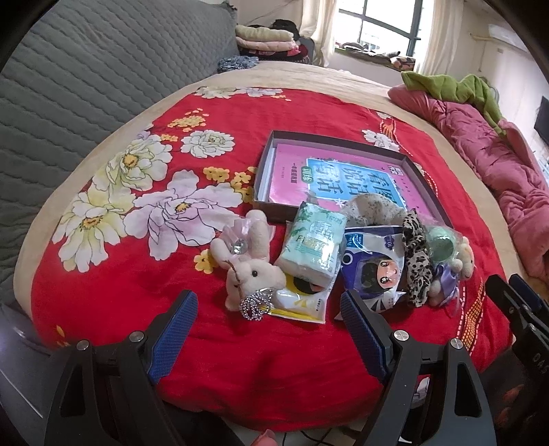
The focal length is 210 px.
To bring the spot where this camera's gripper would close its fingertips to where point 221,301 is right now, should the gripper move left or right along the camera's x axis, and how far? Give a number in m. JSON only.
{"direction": "left", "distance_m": 0.047}

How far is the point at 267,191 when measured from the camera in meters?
0.29

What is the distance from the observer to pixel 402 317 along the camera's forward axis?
0.637 feet

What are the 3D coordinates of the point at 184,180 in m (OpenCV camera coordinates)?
(-0.137, -0.087, 0.308)

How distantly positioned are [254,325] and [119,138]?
0.53 m

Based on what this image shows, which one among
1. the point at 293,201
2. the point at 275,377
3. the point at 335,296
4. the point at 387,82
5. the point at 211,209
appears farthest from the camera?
the point at 387,82

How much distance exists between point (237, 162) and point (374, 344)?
0.33 m

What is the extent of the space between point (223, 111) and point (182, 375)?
55.6 centimetres

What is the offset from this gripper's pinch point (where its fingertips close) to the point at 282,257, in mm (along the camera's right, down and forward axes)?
(10, -15, 56)

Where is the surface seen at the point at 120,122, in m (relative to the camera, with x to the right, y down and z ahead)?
(-0.447, -0.335, 0.447)

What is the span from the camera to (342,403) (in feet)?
0.46

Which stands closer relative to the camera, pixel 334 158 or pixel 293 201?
pixel 293 201

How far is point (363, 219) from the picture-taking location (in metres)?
0.22

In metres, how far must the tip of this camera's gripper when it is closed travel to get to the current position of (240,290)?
0.05

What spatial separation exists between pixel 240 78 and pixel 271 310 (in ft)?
3.26

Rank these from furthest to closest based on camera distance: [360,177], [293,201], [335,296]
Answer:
[360,177]
[293,201]
[335,296]

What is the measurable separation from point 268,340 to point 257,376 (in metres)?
0.04

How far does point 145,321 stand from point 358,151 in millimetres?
459

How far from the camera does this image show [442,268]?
0.629 ft

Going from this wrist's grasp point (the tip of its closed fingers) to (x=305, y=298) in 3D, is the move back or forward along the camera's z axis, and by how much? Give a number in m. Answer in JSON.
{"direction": "forward", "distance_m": 0.065}

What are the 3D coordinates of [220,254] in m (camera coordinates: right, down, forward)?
(-0.050, 0.019, 0.204)

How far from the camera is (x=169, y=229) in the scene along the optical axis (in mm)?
234

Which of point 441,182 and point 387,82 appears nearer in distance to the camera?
point 441,182

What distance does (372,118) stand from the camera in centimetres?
52.5

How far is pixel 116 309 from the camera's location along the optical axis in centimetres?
17.1

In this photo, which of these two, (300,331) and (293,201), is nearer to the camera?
(300,331)

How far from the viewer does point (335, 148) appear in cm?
39.5
